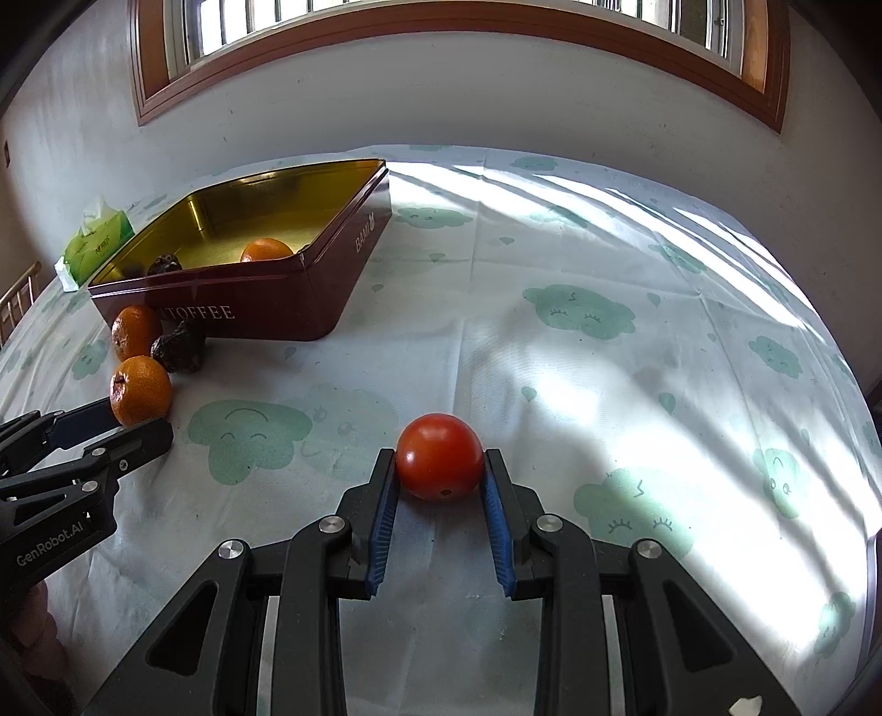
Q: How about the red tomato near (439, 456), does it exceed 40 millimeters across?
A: No
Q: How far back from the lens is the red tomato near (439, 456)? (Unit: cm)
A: The depth is 10.3 centimeters.
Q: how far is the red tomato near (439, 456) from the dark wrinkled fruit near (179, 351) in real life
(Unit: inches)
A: My estimate is 5.9 inches.
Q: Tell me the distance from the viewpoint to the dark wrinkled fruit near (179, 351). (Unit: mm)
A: 144 millimeters, roughly.
